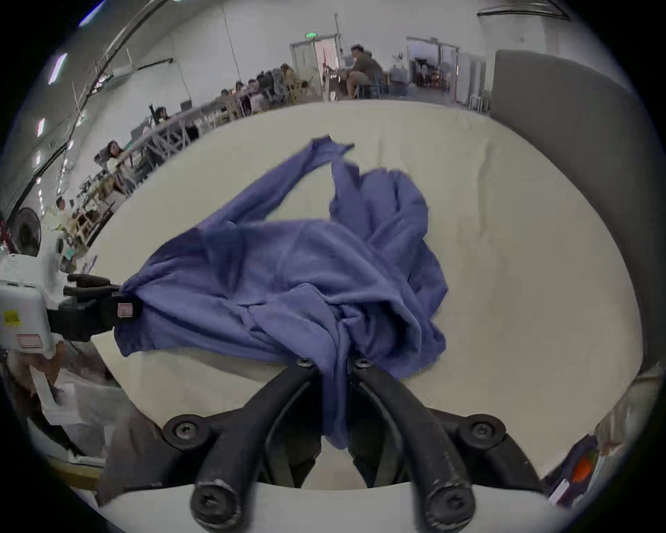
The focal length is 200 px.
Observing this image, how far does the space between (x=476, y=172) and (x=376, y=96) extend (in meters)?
4.623

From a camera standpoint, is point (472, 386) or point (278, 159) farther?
point (278, 159)

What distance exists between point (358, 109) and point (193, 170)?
0.725 metres

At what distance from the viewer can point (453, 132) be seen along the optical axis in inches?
17.96

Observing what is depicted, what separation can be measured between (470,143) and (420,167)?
293 millimetres

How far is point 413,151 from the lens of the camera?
361 mm

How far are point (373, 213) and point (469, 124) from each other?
0.810 meters

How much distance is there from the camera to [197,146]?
781 mm

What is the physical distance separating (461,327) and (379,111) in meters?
0.848

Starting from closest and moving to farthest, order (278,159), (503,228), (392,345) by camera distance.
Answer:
1. (392,345)
2. (503,228)
3. (278,159)

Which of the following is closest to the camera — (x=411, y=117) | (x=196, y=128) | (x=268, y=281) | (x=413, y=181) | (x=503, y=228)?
(x=268, y=281)

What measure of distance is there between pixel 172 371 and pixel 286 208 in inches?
10.40

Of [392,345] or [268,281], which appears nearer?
[392,345]

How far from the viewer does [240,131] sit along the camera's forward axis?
731mm

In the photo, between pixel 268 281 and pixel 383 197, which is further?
pixel 383 197

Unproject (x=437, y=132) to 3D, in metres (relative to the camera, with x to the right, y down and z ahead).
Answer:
(0.314, -0.404, 0.449)

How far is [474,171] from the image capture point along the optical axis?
30.0 centimetres

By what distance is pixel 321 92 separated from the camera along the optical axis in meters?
4.633

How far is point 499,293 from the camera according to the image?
159mm

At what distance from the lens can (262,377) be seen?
0.497ft

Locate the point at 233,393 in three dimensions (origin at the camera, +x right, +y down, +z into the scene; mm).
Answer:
(-89, 113, 138)

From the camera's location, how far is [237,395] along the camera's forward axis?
0.446 feet

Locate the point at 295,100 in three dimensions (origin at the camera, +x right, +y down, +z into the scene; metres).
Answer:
(-1.009, -4.491, 4.025)
